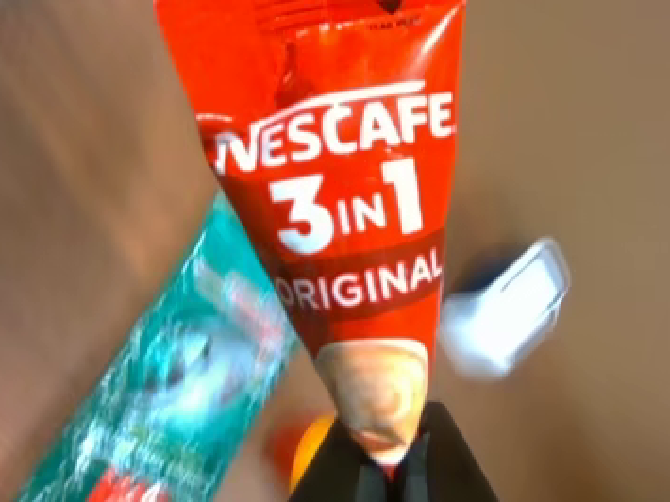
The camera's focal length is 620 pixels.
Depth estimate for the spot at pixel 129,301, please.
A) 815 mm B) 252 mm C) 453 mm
C)
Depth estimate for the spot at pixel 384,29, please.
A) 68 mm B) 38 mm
A)
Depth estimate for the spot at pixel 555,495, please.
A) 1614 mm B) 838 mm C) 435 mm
B)
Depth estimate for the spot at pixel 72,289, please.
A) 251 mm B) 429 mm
B)
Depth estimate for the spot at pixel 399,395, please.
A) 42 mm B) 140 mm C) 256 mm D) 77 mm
D)
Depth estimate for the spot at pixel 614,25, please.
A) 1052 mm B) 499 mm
B)
